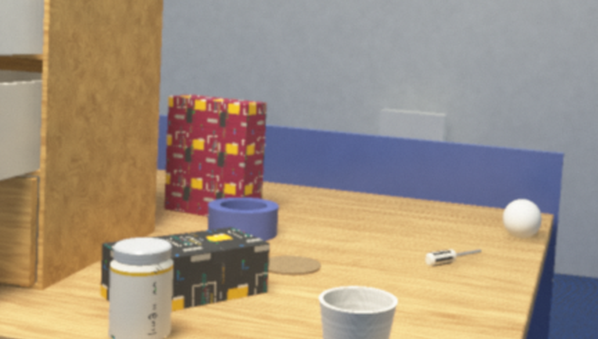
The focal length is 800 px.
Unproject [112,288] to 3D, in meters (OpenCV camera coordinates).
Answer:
(-0.189, 0.121, 0.859)

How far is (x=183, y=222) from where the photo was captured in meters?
1.40

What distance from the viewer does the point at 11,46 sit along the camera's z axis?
36.68 inches

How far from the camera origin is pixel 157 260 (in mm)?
852

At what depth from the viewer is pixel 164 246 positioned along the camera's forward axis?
2.838ft

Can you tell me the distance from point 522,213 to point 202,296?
607mm

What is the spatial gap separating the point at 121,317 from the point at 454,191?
0.93 metres

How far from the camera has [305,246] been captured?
1265 mm

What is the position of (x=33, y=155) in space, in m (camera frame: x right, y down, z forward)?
(-0.315, -0.018, 0.999)

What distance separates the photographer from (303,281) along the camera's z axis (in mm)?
1093

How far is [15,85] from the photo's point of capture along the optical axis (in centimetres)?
94.8

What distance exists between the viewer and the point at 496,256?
1.25 m

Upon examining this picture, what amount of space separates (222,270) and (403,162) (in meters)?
0.75

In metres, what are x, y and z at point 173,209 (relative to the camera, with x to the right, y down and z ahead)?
(-0.221, 0.070, 1.470)

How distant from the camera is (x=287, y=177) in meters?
1.76
